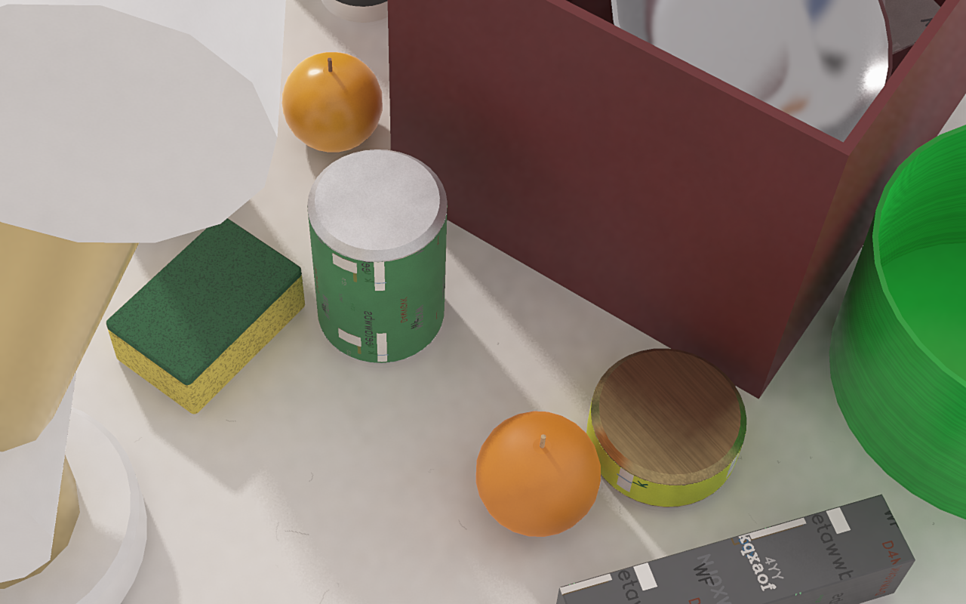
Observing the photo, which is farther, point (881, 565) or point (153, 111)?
point (881, 565)

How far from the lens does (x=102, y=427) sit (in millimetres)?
817

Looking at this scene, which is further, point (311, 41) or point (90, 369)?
point (311, 41)

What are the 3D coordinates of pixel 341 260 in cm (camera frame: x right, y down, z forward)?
(-7.4, -2.1, 80.2)

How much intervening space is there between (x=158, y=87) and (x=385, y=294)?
15.54 inches

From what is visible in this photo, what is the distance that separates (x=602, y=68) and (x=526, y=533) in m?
0.242

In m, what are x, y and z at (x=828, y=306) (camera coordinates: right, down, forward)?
(0.206, 0.003, 0.917)

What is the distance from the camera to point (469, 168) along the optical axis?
0.888 metres

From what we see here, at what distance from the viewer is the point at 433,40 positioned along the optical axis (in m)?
0.820

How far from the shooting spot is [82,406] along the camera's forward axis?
861mm

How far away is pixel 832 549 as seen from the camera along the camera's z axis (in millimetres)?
781

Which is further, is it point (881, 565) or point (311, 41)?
point (311, 41)

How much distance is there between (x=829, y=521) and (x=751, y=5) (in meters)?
0.320

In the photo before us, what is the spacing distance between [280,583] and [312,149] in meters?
0.293

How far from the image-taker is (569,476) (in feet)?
2.577

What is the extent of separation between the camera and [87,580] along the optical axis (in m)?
0.767

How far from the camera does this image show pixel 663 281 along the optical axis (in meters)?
0.853
